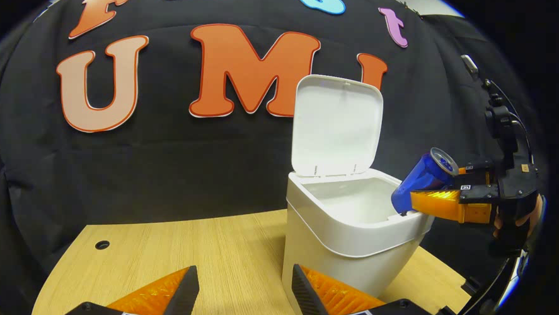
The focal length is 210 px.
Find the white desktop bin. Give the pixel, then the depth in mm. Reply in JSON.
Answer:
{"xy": [344, 249], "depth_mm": 188}

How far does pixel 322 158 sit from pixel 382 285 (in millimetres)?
280

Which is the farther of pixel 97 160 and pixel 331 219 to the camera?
pixel 97 160

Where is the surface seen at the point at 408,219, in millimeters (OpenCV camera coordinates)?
(163, 76, 200)

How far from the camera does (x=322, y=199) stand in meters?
0.373

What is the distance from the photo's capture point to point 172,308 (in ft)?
0.209

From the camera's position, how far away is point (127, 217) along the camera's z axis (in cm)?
47.9

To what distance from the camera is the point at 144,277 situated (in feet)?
1.136

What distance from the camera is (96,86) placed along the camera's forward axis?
327mm

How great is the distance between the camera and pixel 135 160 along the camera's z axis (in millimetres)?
435

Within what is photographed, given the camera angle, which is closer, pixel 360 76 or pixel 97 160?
pixel 97 160

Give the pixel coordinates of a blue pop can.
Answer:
(423,174)

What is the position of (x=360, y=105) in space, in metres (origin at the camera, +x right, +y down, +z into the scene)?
(0.155, -0.113, 0.350)

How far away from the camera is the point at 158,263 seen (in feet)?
1.341

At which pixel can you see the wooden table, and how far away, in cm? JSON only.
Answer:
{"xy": [218, 255], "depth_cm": 48.3}

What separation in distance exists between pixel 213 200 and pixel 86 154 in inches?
16.61

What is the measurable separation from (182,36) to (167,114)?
9.68 inches

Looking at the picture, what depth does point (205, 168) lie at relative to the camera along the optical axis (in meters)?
0.532

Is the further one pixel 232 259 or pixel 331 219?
pixel 232 259

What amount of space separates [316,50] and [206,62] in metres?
0.317
